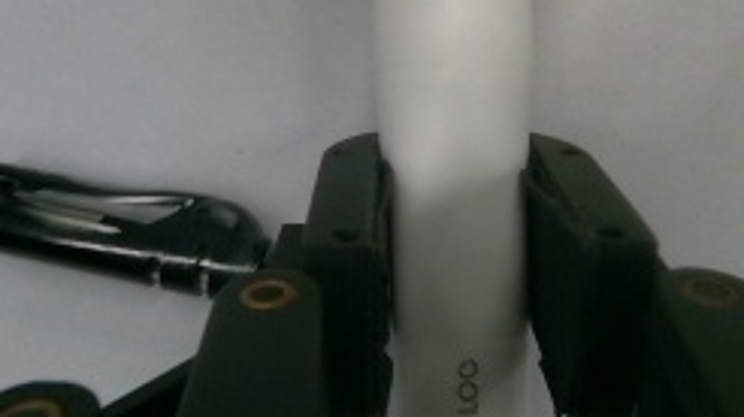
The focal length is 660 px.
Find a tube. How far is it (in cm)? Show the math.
Location: (455, 92)
Endpoints: (394, 213), (521, 213)
Size in the image = 521 - 394 = 127 px
Physical size ≈ 1.6 cm
Depth = focal length × physical size / size in the image = 660 × 1.6 / 127 = 8.3 cm
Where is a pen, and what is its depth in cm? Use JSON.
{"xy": [74, 222], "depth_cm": 10.3}
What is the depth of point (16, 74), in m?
0.114
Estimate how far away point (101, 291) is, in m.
0.112
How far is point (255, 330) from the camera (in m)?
0.062
